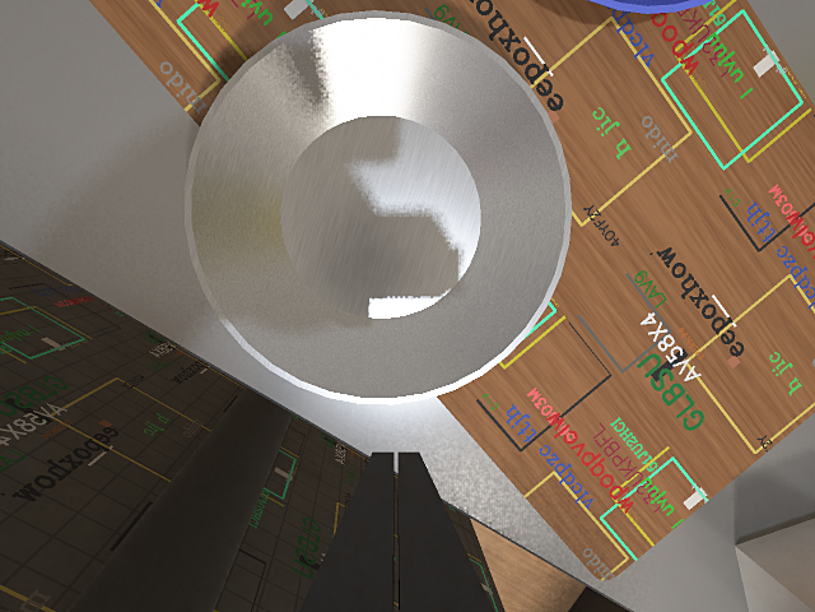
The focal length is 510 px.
Q1. how far should the hand go to the side and up or down to be in front of the plate at pixel (377, 207)
A1. 0.3 in to the left, 2.9 in up

Q2. how far should the hand go to the side and up or down to be in front of the point at (800, 64)
A2. 8.0 in to the right, 5.7 in up

Q3. camera to the point at (792, 399) distance pls
A3. 10.9 in

Q4. Left or right: which way must the jaws travel to line up with the point at (792, 399)?
A4. right

Q5. How much lateral travel brings the tool tip in line with the point at (515, 466)?
A5. 2.5 in to the right

